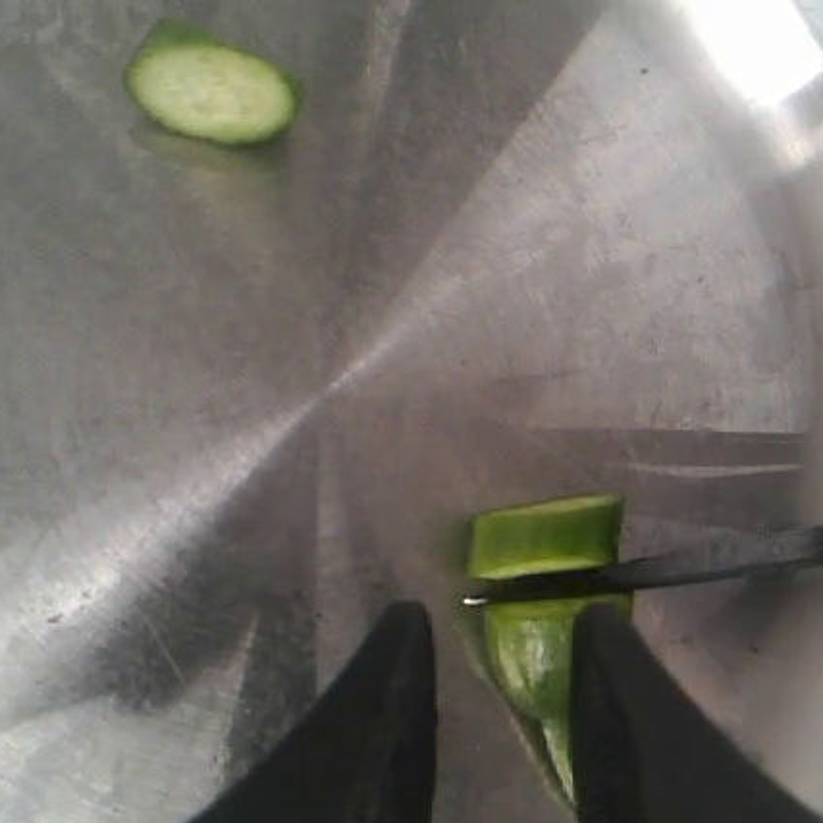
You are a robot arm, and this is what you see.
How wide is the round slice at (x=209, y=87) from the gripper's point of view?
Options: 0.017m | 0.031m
0.017m
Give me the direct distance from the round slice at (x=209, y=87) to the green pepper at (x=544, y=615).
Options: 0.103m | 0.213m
0.103m
